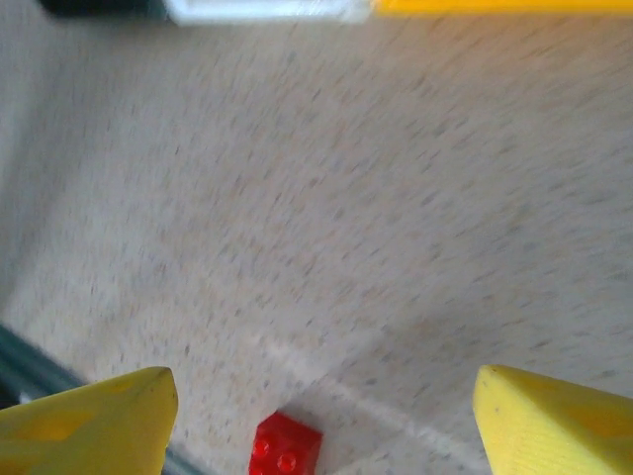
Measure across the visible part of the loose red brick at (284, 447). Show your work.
Real size ≈ 3.5 cm
Opposite edges: (253, 441), (318, 454)
Size in pixels = √((318 − 253)² + (454 − 441)²) = 66 px
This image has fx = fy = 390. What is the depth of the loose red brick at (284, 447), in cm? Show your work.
Distance from the camera = focal length × real size ÷ size in pixels = 390 × 3.5 ÷ 66 = 20.7 cm
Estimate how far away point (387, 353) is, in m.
0.197
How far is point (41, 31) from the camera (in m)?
0.323
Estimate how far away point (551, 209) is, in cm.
16.7
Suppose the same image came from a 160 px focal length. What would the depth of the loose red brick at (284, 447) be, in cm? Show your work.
Distance from the camera = focal length × real size ÷ size in pixels = 160 × 3.5 ÷ 66 = 8.5 cm
